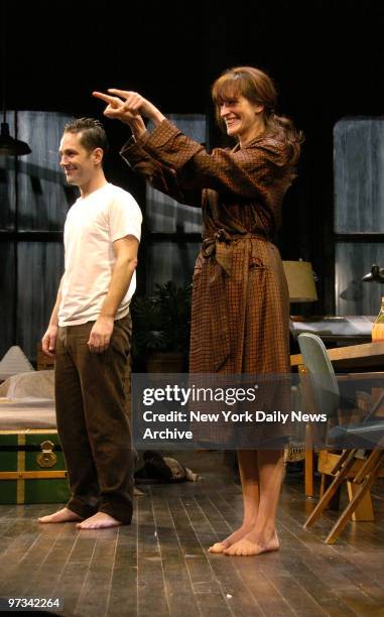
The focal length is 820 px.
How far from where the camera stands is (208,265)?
2.39 metres

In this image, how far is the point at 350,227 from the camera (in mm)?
9266

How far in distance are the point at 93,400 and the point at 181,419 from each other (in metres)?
1.15

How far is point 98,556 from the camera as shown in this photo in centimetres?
244

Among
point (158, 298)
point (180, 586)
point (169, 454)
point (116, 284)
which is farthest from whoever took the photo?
point (158, 298)

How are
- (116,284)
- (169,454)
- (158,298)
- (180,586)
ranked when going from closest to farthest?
(180,586) → (116,284) → (169,454) → (158,298)

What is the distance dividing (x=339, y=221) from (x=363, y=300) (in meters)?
0.94

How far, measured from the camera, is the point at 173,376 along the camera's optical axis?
27.8ft

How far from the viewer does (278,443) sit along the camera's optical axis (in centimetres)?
235

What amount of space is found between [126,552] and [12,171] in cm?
721

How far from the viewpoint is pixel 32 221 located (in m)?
9.11

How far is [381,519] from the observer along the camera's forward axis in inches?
133

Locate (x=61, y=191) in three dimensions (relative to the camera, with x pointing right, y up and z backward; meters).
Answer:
(-1.46, 1.32, -9.23)

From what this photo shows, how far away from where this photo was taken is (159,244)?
9.27 m

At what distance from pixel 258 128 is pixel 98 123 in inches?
36.7

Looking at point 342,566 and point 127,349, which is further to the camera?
point 127,349

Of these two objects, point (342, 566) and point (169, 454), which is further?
point (169, 454)

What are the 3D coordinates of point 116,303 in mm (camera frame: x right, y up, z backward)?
(-265, 16, -2885)

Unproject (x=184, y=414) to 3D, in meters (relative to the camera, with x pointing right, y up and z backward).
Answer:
(-0.03, -0.42, -3.21)

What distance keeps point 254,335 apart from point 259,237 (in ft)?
0.95

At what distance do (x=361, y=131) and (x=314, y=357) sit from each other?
6.80 m

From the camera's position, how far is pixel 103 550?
2.52 m

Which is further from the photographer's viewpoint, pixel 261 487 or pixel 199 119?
pixel 199 119
